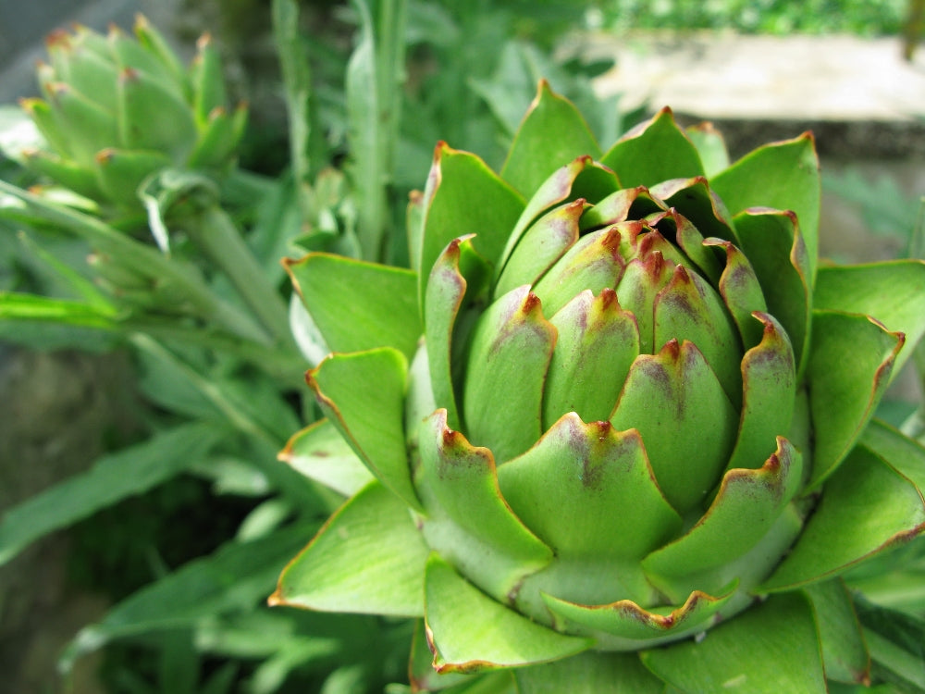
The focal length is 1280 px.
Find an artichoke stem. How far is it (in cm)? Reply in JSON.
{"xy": [241, 270], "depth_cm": 49.0}
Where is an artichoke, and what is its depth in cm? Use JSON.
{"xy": [129, 112], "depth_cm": 45.7}
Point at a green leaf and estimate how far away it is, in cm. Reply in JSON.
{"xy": [195, 592], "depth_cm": 51.6}
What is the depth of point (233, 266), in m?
0.488
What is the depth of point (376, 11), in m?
0.487
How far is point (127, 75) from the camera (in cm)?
45.4
